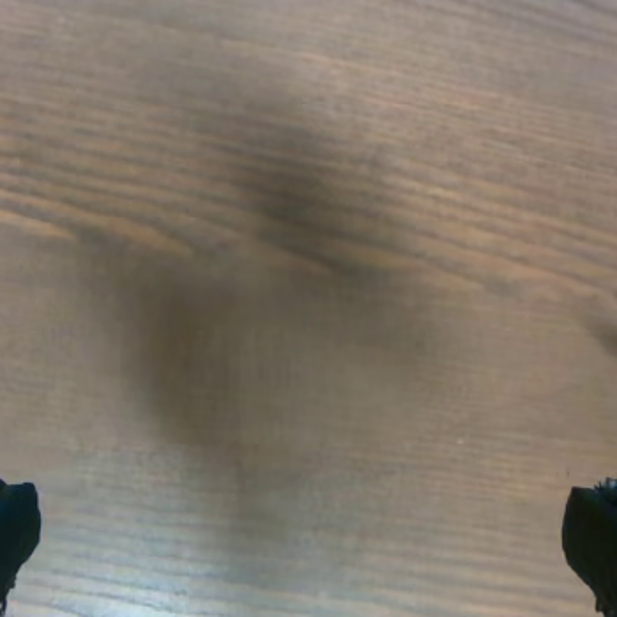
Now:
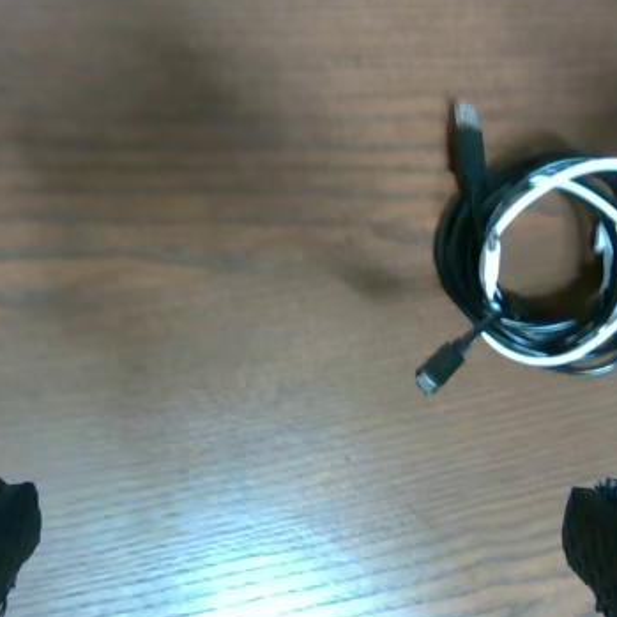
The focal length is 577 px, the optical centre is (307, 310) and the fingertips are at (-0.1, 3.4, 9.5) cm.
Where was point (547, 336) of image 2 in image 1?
out of view
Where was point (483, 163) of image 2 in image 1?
out of view
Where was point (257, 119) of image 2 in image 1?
[537, 190]
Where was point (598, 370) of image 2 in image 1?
out of view
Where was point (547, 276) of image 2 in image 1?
out of view
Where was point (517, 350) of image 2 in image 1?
out of view
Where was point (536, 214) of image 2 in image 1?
out of view
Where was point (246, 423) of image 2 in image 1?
[492, 411]
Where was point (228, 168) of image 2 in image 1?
[512, 219]
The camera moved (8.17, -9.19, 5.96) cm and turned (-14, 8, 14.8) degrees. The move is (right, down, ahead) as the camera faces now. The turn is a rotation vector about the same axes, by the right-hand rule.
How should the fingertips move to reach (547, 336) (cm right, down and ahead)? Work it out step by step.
Same point in image 1: out of view, so can't triangulate
Depth by eye ≈ 27.2 cm
Right of the camera = (x − centre x) × depth / focal length = (547 − 307) × 27.2 / 577 = 11.3 cm
Down from the camera = (y − centre y) × depth / focal length = (336 − 310) × 27.2 / 577 = 1.2 cm
Offset = (right, down, depth) − fingertips = (11.3, 1.2, 27.2) − (-0.1, 3.4, 9.5) = (11.4, -2.2, 17.7) cm
Between the fingers? no
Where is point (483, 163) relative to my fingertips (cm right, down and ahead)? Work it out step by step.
Same point in image 1: out of view, so can't triangulate
Depth by eye ≈ 28.3 cm
Right of the camera = (x − centre x) × depth / focal length = (483 − 307) × 28.3 / 577 = 8.6 cm
Down from the camera = (y − centre y) × depth / focal length = (163 − 310) × 28.3 / 577 = -7.2 cm
Offset = (right, down, depth) − fingertips = (8.6, -7.2, 28.3) − (-0.1, 3.4, 9.5) = (8.7, -10.6, 18.8) cm
Between the fingers? no
